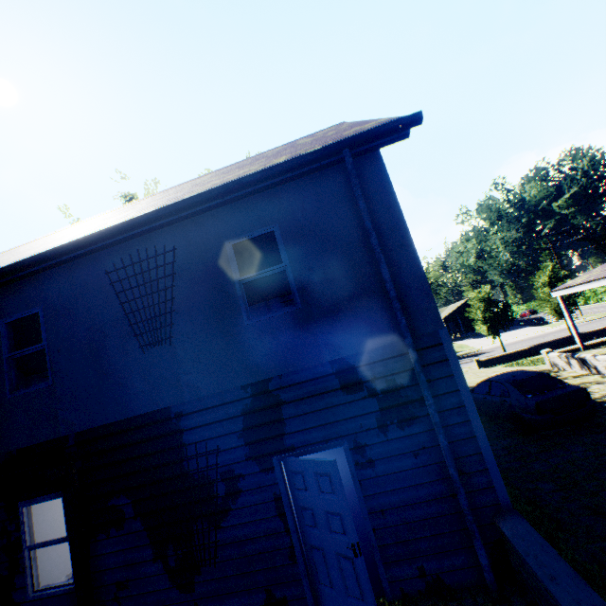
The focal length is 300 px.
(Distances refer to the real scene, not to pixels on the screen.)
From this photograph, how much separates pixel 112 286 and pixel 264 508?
4.84 meters

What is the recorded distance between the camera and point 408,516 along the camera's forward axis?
176 inches

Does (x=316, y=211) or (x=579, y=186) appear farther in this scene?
(x=579, y=186)

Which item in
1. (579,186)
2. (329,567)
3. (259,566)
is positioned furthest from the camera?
(579,186)

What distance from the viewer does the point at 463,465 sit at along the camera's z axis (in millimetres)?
4445

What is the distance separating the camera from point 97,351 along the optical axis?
5.71 meters

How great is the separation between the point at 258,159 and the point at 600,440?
39.8 ft

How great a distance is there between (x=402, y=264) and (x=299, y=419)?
3.05m

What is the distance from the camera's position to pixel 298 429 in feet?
16.1

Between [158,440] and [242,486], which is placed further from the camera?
[158,440]

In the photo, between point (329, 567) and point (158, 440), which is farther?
point (158, 440)

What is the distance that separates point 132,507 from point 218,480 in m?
1.65

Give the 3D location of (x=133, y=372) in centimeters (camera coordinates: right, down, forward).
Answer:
(-309, 127, 553)

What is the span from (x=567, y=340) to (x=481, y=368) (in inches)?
297

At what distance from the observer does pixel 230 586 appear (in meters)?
4.77

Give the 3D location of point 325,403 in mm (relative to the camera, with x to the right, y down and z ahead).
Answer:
(359, 1628, 4891)

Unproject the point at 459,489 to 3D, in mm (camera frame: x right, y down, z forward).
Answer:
(2224, 2641, 4301)

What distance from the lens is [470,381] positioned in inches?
768

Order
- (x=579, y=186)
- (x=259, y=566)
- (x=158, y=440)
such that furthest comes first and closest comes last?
(x=579, y=186) > (x=158, y=440) > (x=259, y=566)

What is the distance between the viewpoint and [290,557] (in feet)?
15.4

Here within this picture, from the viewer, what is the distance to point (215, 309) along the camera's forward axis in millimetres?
5426

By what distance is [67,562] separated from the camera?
25.4 feet

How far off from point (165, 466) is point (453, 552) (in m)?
4.65
